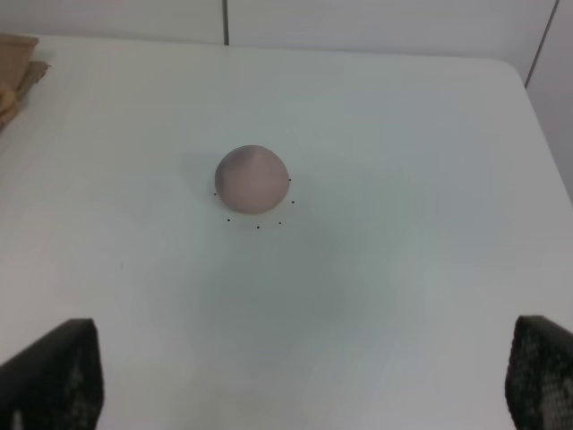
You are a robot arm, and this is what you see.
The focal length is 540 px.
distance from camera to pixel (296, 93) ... 24.8 in.
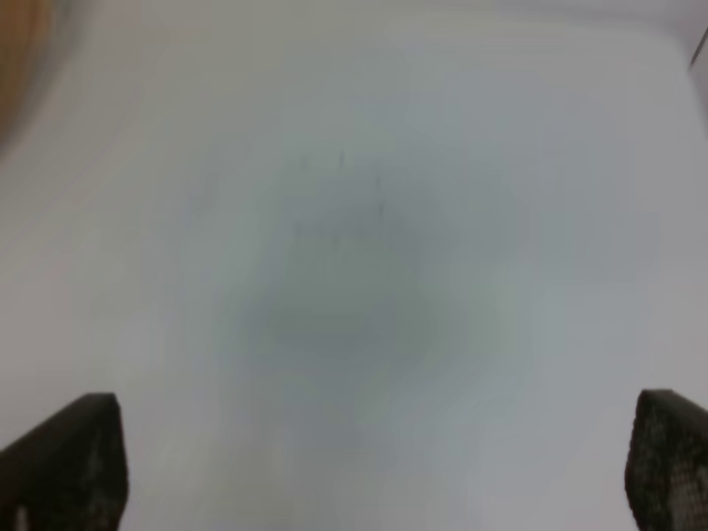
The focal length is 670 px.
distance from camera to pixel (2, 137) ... 20.4 in.
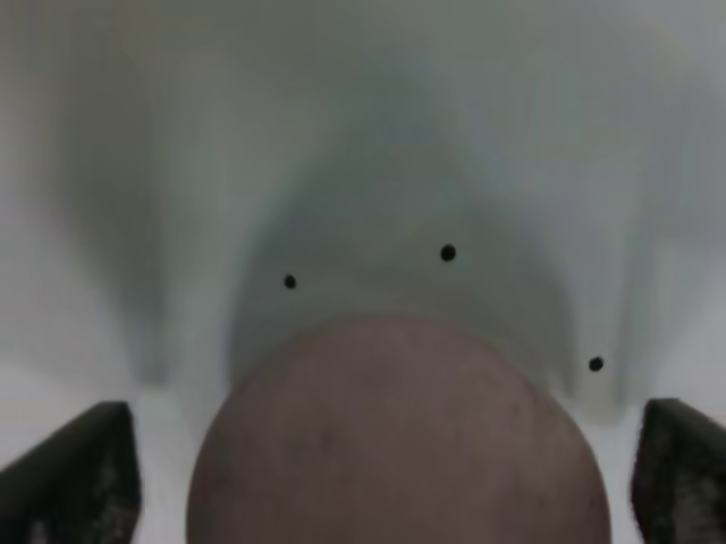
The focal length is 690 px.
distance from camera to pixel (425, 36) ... 5.1 in.
